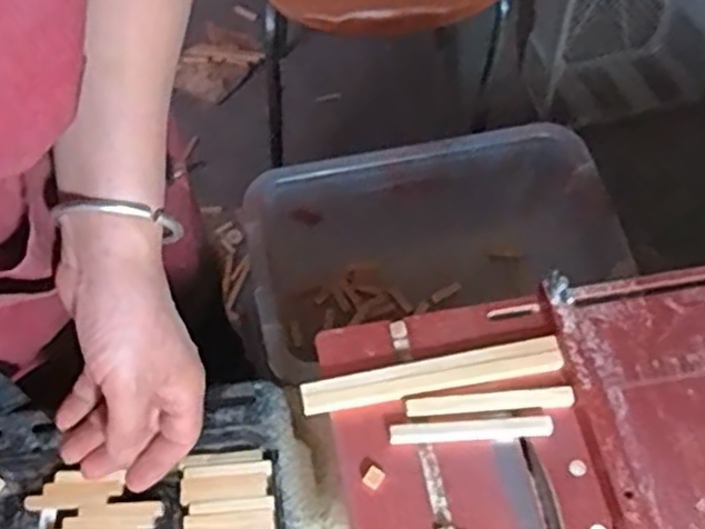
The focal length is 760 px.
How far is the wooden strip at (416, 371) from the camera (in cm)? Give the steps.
Edge pixels: (301, 401), (559, 351)
True size ≈ 14.0 cm
Size in pixels = sqrt((559 - 301)^2 + (401 - 351)^2) = 263 px
Depth = focal length * true size / size in pixels = 760 * 14.0 / 263 = 40.5 cm
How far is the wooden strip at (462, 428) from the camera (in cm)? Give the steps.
Edge pixels: (390, 435), (553, 427)
True size ≈ 8.4 cm
Size in pixels = sqrt((553 - 390)^2 + (435 - 427)^2) = 163 px
Depth = focal length * true size / size in pixels = 760 * 8.4 / 163 = 39.2 cm
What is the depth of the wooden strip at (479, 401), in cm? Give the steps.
Edge pixels: (406, 410), (574, 396)
True size ≈ 8.8 cm
Size in pixels = sqrt((574 - 406)^2 + (410 - 396)^2) = 169 px
Depth = focal length * true size / size in pixels = 760 * 8.8 / 169 = 39.6 cm
